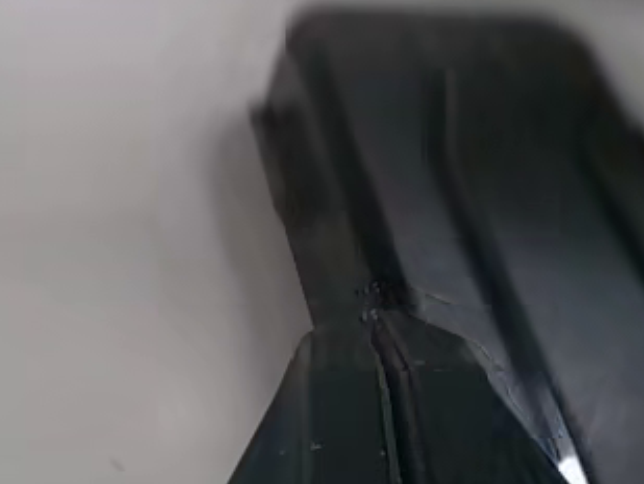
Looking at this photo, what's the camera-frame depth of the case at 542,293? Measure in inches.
Looks like 5.8 inches.

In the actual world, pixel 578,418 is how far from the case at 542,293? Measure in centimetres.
approx 2.4 centimetres

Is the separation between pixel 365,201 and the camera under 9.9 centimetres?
no

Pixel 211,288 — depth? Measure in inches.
Close to 6.3 inches.

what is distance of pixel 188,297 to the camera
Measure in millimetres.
Approximately 156 millimetres.

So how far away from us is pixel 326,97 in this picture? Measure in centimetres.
I'd say 16.0 centimetres.

